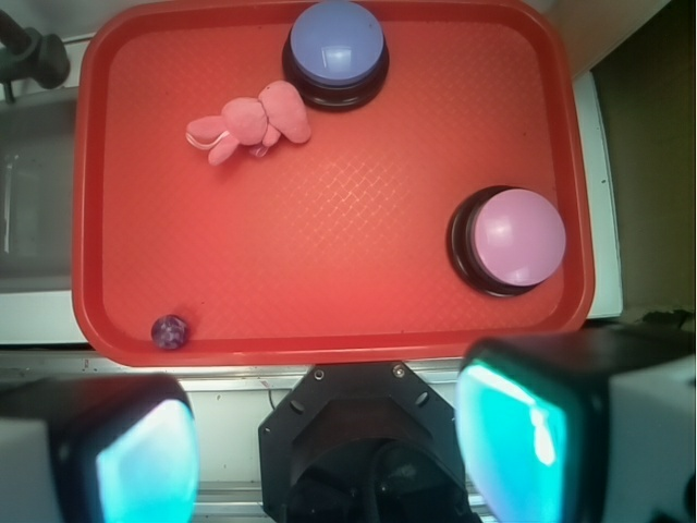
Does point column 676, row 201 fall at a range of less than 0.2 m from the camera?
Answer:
no
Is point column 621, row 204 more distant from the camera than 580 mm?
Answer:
no
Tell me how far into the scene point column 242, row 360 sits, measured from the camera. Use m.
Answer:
Somewhere near 0.27 m.
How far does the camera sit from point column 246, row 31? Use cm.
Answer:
Close to 29 cm.
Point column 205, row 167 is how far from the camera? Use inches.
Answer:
Close to 11 in.
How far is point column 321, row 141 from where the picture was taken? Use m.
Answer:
Roughly 0.29 m.
